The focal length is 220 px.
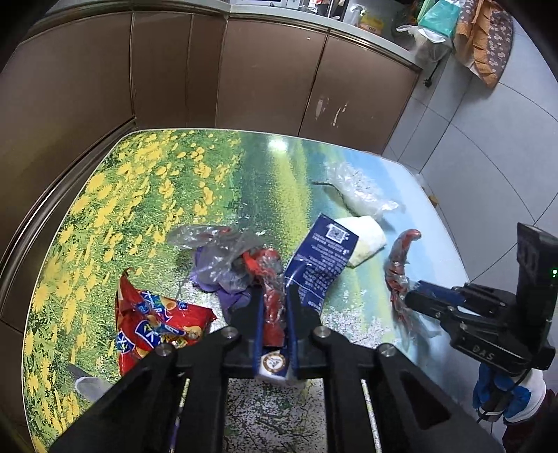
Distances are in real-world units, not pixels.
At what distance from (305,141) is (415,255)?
0.259 m

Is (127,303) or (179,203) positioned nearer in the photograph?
(127,303)

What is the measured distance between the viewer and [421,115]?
63.8 centimetres

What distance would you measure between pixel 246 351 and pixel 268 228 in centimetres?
15.7

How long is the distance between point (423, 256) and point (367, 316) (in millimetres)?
139

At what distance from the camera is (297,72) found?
74.7 cm

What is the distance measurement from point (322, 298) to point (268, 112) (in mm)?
1014

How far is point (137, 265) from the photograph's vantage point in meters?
0.166

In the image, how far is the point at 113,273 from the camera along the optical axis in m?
0.155

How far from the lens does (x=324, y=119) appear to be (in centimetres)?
90.8

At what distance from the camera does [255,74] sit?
0.775 m

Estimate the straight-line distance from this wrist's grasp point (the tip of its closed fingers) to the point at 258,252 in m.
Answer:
0.026

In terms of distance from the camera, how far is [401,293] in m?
0.184

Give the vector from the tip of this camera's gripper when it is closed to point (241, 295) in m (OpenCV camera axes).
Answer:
(-0.022, 0.005, 0.004)

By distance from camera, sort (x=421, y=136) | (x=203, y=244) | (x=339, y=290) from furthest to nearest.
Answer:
1. (x=421, y=136)
2. (x=339, y=290)
3. (x=203, y=244)

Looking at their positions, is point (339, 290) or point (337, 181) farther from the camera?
point (337, 181)

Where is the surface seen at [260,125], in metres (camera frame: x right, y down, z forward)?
(-0.077, -0.552, 0.982)

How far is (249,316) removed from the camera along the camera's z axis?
0.091 m

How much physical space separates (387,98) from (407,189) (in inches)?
29.12

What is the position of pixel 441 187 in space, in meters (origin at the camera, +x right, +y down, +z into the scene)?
(0.672, -0.191, 0.663)

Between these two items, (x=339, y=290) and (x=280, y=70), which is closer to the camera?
(x=339, y=290)

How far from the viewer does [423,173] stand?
2.604 ft

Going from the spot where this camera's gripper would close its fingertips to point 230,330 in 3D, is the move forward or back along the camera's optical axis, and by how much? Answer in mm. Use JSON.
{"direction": "back", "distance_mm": 53}

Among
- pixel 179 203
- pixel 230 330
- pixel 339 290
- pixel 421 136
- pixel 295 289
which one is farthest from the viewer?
pixel 421 136

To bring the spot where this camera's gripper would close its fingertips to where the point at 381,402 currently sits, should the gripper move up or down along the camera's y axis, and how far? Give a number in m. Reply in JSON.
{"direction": "down", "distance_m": 0.019}

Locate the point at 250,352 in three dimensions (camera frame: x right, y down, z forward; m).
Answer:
(-0.009, 0.043, 0.070)
